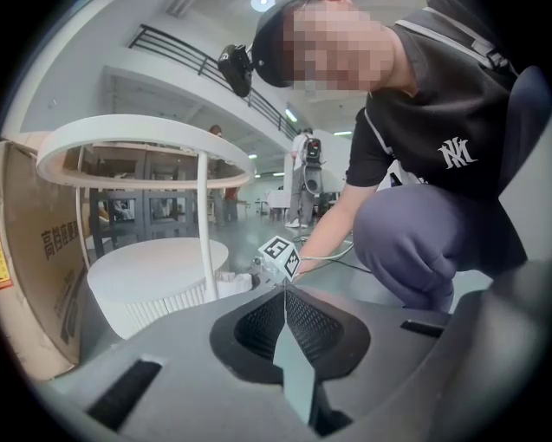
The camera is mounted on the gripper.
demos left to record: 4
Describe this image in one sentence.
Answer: A fisheye view past a dark gripper shows a person in a black T-shirt and cap crouching and reaching toward a cube with black and white markers, in a large indoor space.
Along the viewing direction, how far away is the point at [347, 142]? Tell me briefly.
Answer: It's roughly 3537 millimetres from the lens.
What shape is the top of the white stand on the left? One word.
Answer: Round
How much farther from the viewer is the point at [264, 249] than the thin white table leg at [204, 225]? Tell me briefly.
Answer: I'd say 147 millimetres.
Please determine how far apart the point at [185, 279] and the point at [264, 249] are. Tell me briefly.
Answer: Roughly 201 millimetres.
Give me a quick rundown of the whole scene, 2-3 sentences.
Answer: It's a bright indoor hall with white walls and an upper-level railing, seen through a fisheye lens with the gripper at the bottom. A person in a black T-shirt crouches on the right, while a white round stand and a cardboard box are on the left. Other people are standing in the background, one wearing a backpack-like device.
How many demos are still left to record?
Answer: 4 demos
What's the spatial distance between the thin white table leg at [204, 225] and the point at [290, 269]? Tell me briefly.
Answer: I'd say 211 millimetres.
